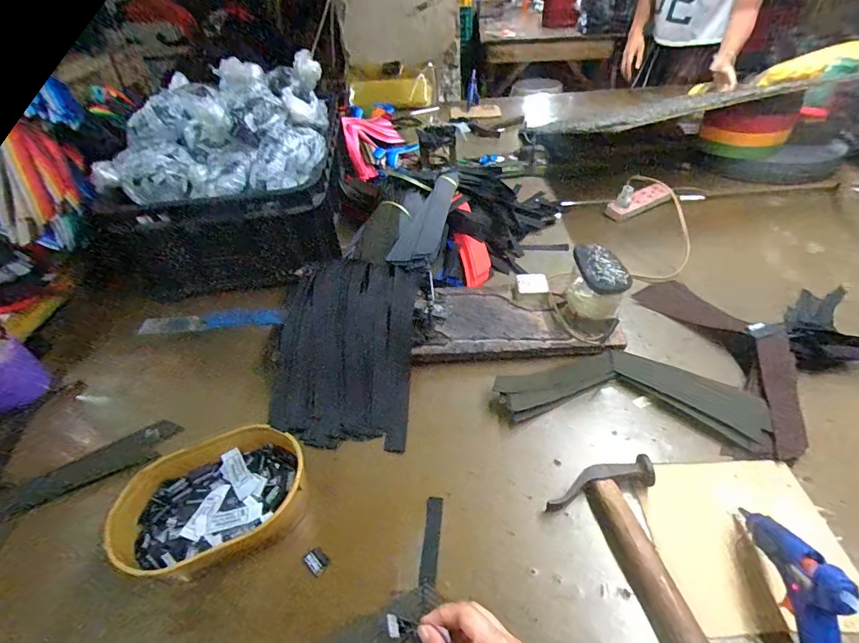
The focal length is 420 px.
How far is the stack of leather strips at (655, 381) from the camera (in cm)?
53.6
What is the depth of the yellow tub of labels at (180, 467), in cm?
45.3
